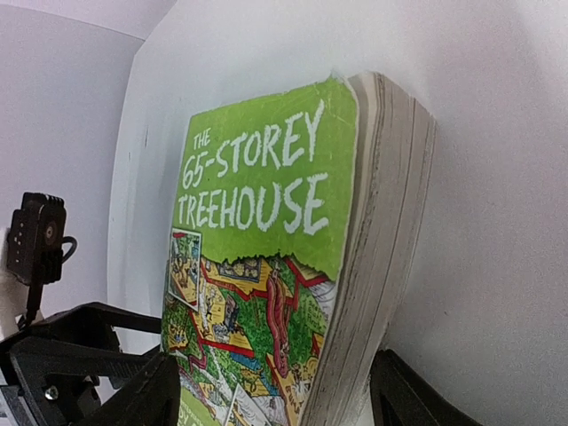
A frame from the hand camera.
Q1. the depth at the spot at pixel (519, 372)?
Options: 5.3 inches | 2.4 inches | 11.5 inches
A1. 2.4 inches

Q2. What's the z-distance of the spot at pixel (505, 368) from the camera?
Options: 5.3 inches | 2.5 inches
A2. 2.5 inches

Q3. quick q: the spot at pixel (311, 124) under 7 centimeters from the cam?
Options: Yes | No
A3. No

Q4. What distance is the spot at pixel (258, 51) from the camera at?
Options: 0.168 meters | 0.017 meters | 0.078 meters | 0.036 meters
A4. 0.168 meters

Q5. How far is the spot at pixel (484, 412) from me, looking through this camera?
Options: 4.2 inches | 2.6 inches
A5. 2.6 inches

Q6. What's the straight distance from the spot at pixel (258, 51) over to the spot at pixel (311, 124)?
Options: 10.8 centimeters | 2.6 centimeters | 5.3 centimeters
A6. 10.8 centimeters

